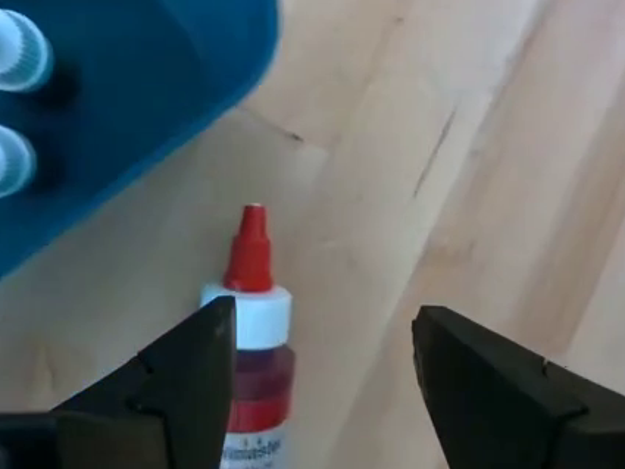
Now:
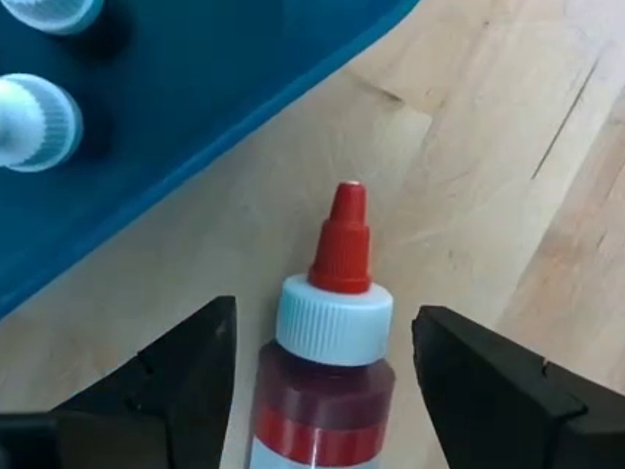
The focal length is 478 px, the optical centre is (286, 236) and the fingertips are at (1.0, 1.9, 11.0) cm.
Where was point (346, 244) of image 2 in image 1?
[251, 254]
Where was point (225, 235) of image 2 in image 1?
[157, 249]
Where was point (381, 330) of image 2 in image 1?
[282, 320]
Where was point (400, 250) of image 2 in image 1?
[306, 259]
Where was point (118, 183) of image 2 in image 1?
[66, 206]
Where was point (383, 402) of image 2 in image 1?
[287, 379]
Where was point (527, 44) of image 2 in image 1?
[400, 95]
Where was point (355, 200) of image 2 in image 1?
[257, 219]
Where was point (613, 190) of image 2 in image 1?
[479, 207]
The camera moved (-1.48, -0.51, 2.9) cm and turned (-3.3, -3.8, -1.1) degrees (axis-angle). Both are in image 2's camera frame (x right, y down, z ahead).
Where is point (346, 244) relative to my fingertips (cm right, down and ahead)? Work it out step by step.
In image 1: (251, 254)
Lens distortion: small
With the camera's turn undone = (251, 254) rotated by (3.3, 3.8, 1.1) degrees = (283, 226)
Disparity in x = 283 - 346 = -63 px
Pixels from centre = 283 - 286 = -3 px
Depth = (focal length * move right - pixels from centre * move ahead) / disparity = (478 * (-1.48) - (-3) * 2.9) / (-63) = (-707.44 - (-8.7)) / (-63) = -698.74 / (-63) = 11.1 cm
Right of the camera = (x - centre x) * depth / focal length = (346 - 286) * 11.1 / 478 = 1.4 cm
Down from the camera = (y - centre y) * depth / focal length = (244 - 236) * 11.1 / 478 = 0.2 cm
From the fingertips = (right, down, depth) - fingertips = (1.4, 0.2, 11.1) - (1.0, 1.9, 11.0) = (0.4, -1.7, 0.1) cm
Between the fingers? maybe
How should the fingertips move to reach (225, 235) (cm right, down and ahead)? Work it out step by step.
In image 1: (157, 249)
Lens distortion: small
With the camera's turn undone = (157, 249) rotated by (3.3, 3.8, 1.1) degrees = (190, 219)
Disparity in x = 190 - 225 = -35 px
Pixels from centre = 190 - 286 = -96 px
Depth = (focal length * move right - pixels from centre * move ahead) / disparity = (478 * (-1.48) - (-96) * 2.9) / (-35) = (-707.44 - (-278.4)) / (-35) = -429.04 / (-35) = 12.3 cm
Right of the camera = (x - centre x) * depth / focal length = (225 - 286) * 12.3 / 478 = -1.6 cm
Down from the camera = (y - centre y) * depth / focal length = (235 - 236) * 12.3 / 478 = 0.0 cm
From the fingertips = (right, down, depth) - fingertips = (-1.6, 0.0, 12.3) - (1.0, 1.9, 11.0) = (-2.6, -1.9, 1.3) cm
Between the fingers? no
